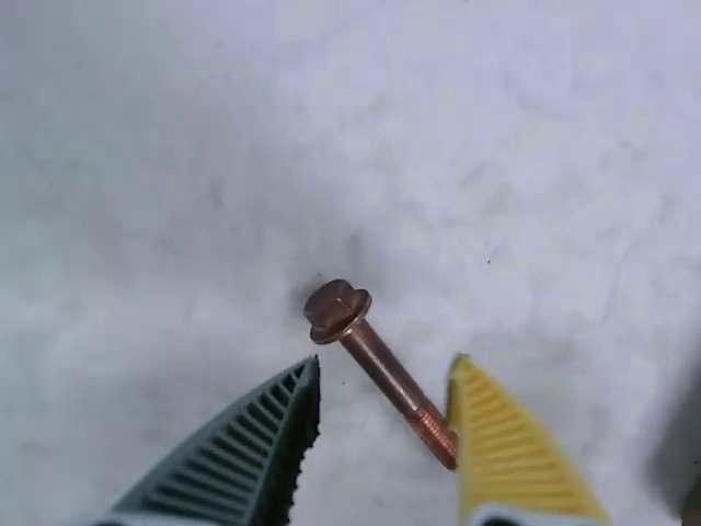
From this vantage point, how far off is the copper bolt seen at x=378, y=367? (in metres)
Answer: 0.15 m.
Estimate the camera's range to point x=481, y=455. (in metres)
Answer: 0.10 m, roughly.
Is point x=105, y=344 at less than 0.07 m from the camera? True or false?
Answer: False.
